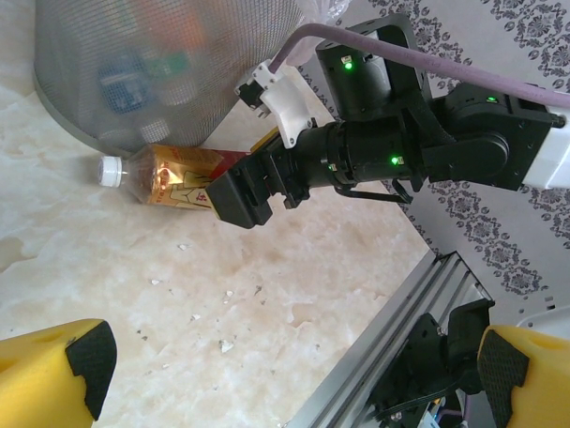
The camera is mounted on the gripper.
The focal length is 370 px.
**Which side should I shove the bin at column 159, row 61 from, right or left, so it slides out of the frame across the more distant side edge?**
left

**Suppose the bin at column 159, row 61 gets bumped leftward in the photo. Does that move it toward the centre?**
no

